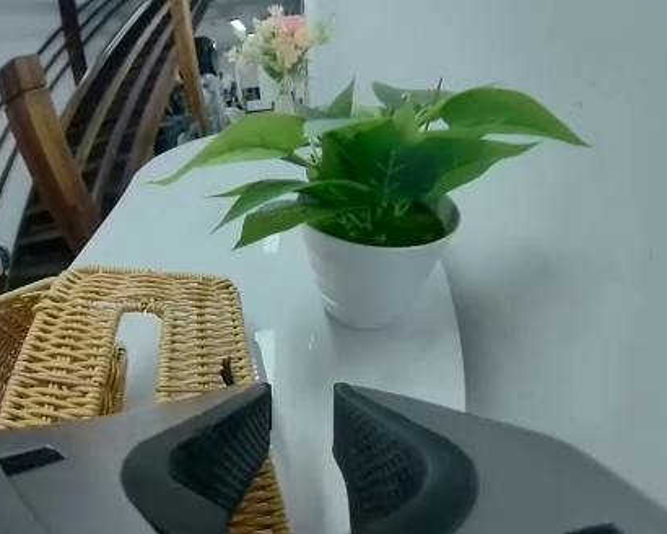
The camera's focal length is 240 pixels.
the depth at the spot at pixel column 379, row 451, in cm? 7.4
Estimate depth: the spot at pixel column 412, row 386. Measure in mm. 171
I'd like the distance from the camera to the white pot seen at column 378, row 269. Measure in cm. 14.2
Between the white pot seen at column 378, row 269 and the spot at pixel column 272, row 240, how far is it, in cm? 18.8
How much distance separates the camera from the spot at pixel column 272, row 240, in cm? 29.6
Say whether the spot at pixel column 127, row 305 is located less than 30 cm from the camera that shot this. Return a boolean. True
